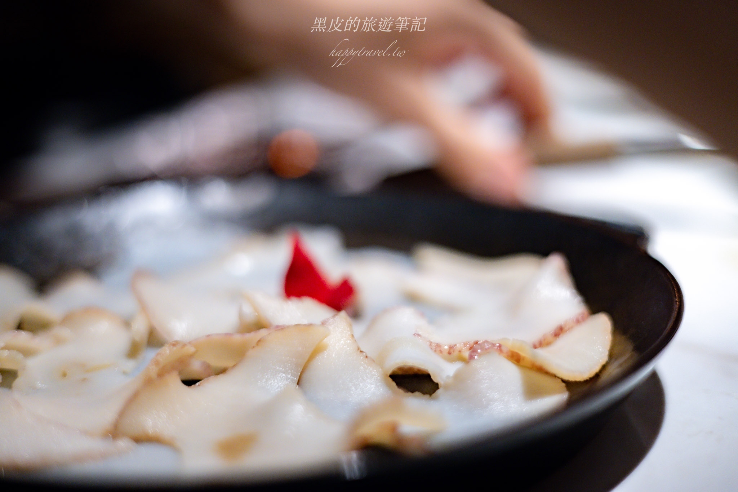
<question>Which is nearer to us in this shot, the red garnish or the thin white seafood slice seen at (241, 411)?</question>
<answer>The thin white seafood slice</answer>
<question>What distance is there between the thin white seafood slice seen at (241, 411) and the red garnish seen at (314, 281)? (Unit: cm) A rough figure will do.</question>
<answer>About 6 cm</answer>
